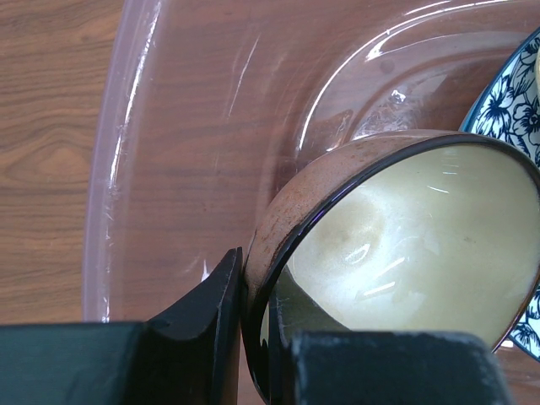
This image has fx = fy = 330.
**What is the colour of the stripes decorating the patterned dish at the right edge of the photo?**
It has blue flowers, not stripes.

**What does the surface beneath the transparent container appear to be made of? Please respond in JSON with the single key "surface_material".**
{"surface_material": "wood"}

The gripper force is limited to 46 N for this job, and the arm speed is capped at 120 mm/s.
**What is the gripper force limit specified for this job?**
46 N

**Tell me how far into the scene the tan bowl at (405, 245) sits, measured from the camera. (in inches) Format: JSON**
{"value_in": 6.0}

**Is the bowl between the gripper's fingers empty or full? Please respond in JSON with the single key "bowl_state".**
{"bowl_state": "empty"}

